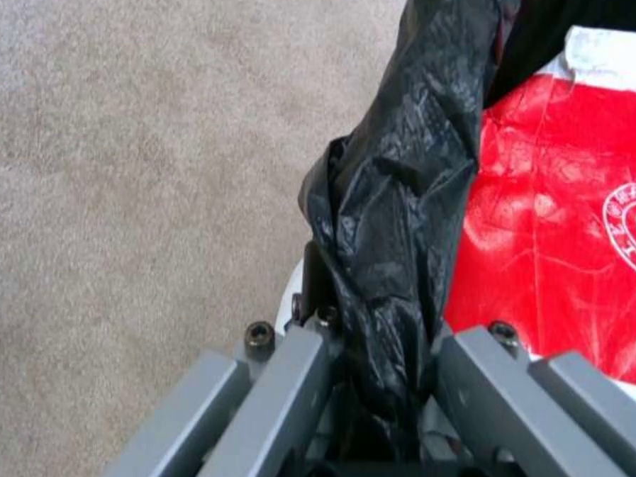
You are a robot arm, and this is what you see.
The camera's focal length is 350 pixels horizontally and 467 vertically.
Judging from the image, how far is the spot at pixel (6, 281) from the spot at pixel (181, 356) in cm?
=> around 18.7 cm
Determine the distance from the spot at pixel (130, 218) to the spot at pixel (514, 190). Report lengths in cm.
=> around 42.8 cm
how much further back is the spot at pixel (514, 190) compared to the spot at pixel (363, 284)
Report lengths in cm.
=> around 4.9 cm
